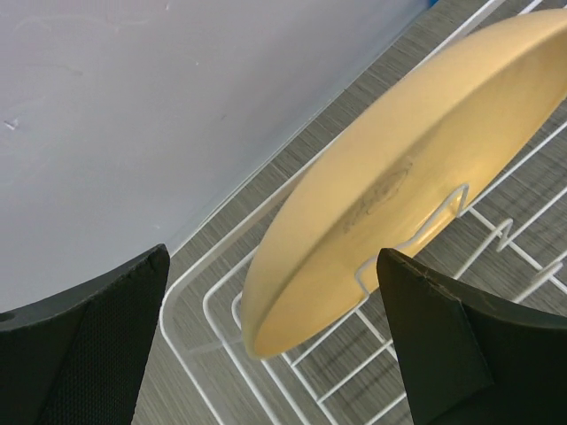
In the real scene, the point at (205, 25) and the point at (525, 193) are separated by 25.2 cm, point to point.
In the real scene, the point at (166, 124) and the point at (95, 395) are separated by 19.6 cm, point to point.
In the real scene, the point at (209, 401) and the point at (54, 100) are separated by 24.1 cm, point to point.
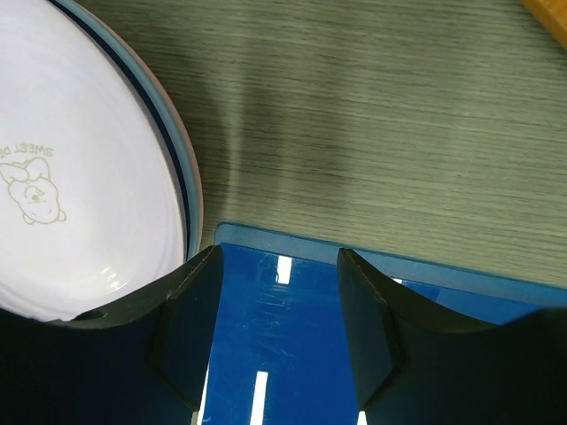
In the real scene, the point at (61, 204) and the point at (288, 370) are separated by 17.2 cm, point to point.
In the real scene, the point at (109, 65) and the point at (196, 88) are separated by 5.3 cm, point to point.
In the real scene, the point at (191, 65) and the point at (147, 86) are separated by 4.5 cm, point to point.
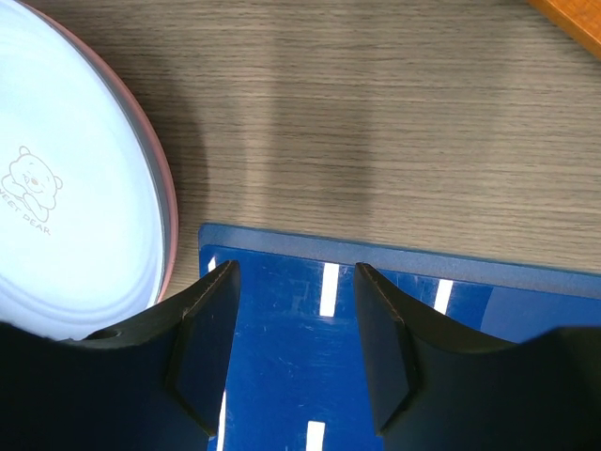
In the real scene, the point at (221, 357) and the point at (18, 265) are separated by 18.9 cm, point to point.
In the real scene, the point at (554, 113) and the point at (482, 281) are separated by 8.6 cm, point to point.
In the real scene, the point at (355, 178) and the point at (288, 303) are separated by 8.2 cm, point to point.
